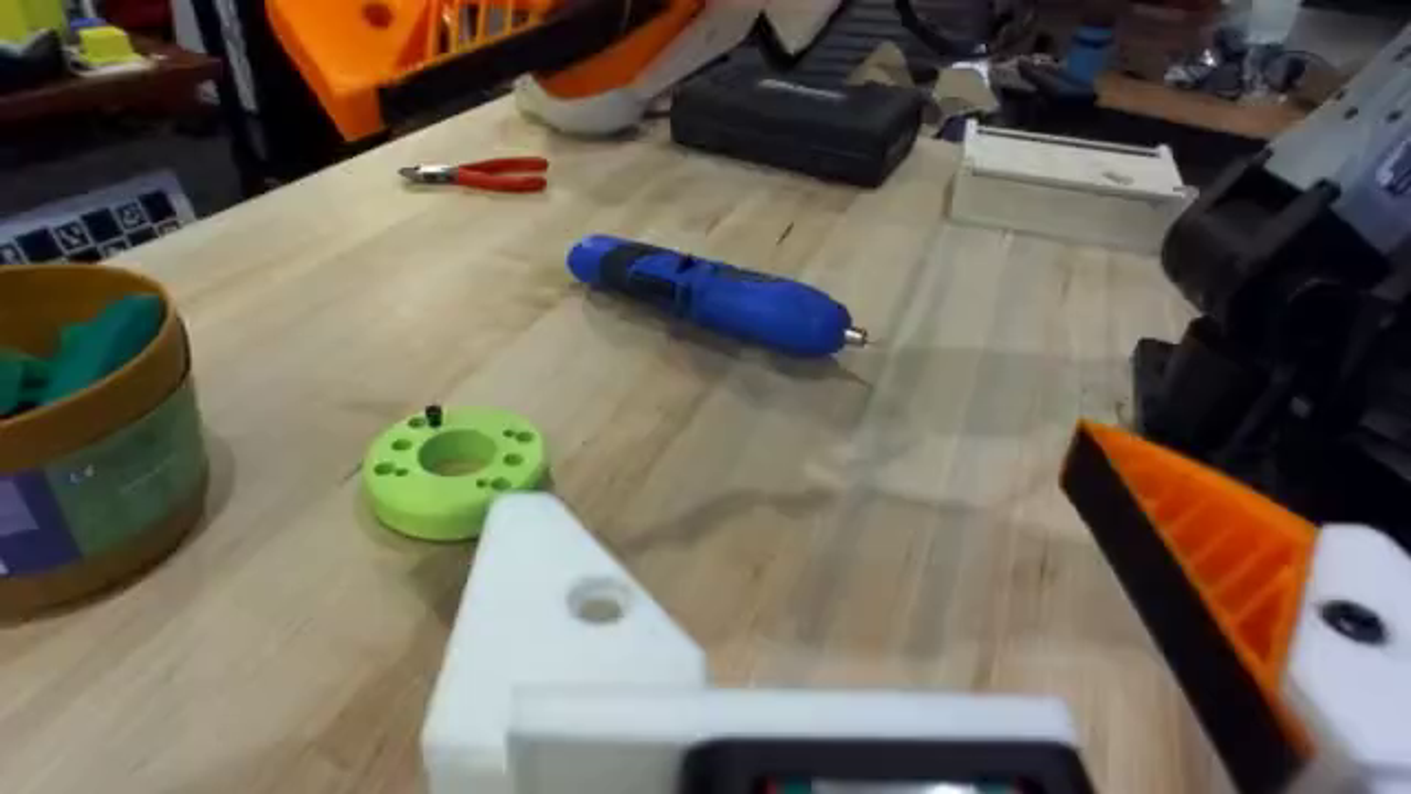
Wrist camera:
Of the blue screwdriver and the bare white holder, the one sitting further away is the blue screwdriver.
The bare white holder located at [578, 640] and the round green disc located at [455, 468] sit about 31.7 centimeters from each other.
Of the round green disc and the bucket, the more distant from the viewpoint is the round green disc.
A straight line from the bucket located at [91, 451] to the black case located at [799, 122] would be 63.7 centimeters long.
